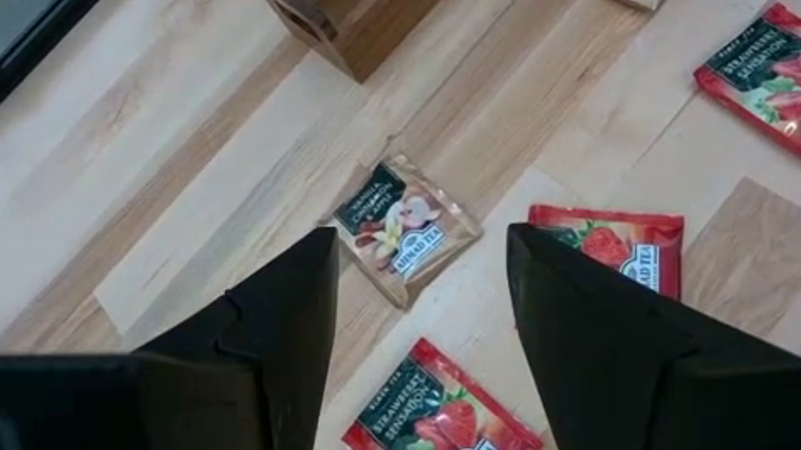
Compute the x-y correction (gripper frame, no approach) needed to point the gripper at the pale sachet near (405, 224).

Right: 6 millimeters, then down: 88 millimeters.

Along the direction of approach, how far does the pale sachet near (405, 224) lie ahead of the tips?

186 millimeters.

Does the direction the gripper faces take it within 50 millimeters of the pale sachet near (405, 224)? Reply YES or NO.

NO.

